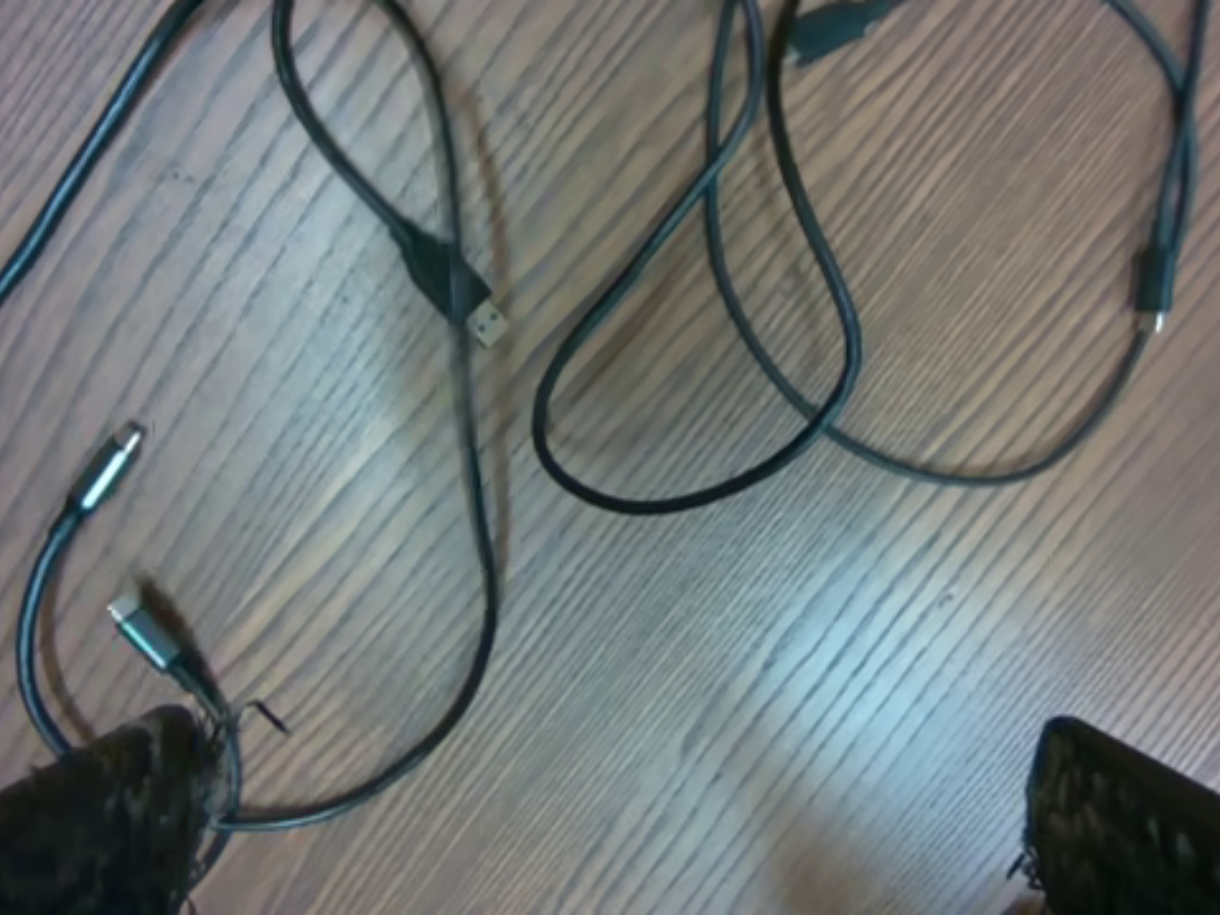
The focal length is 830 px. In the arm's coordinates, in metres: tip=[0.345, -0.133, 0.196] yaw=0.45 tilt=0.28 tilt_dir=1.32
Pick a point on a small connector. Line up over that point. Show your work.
Small connector: pixel (108, 468)
Spot straight below the gripper: (533, 434)
Error right in the picture ≈ -0.138 m
Error up in the picture ≈ -0.009 m
Picture right, in the arm's axes = (cos(yaw), sin(yaw)) = (cos(0.45), sin(0.45)) = (0.900, 0.435)
Picture up, in the arm's axes = (-sin(yaw), cos(yaw)) = (-0.435, 0.900)
Move = error right * picture right + error up * picture up = -0.138 * (0.900, 0.435) + (-0.009) * (-0.435, 0.900) = (-0.120, -0.068) m
Target = tip + move = (0.345, -0.133) + (-0.120, -0.068) = (0.225, -0.201) m
Length of the move = sqrt((-0.120)^2 + (-0.068)^2) = 0.138 m
Lined up to begin with (within 0.02 m)? 0.138 >= 0.02, so no
